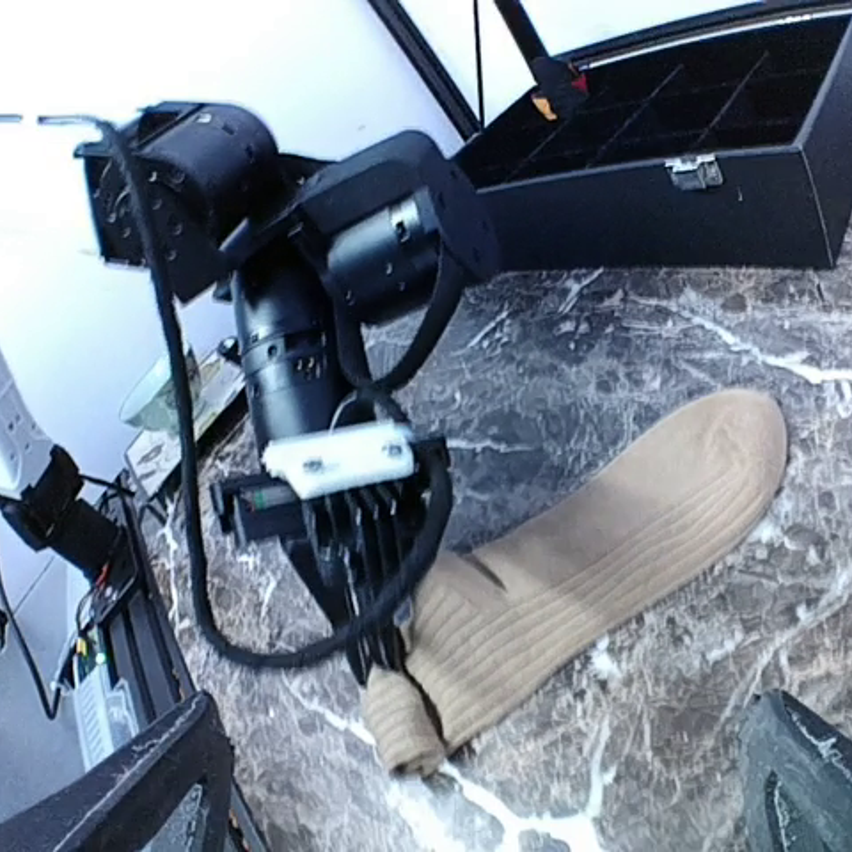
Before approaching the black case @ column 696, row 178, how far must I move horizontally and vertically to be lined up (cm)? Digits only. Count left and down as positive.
(-11.1, -8.1)
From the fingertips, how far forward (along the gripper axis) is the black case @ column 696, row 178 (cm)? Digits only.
25.6
